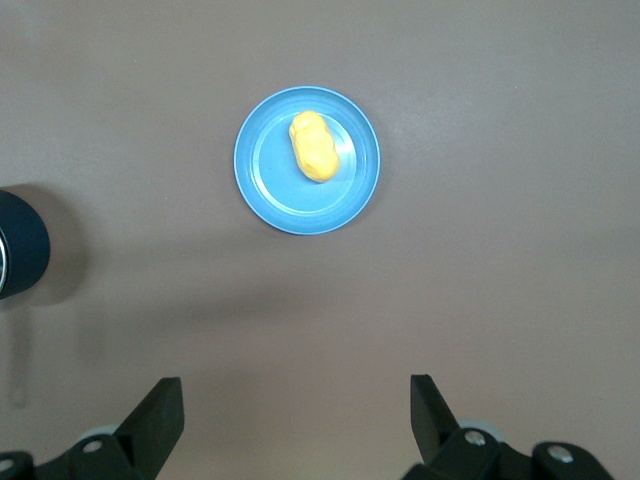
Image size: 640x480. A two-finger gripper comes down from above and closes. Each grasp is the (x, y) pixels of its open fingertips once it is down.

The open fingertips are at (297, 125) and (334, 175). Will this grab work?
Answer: No

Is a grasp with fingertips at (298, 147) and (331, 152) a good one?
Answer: No

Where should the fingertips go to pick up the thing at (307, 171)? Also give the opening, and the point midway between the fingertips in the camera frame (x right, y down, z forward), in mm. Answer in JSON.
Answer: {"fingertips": [[288, 154], [341, 140]], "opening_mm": 74, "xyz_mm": [-10, -127, 525]}

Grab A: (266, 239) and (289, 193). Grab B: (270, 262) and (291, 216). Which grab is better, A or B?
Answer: A

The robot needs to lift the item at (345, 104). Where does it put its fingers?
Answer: [[285, 240], [305, 201]]

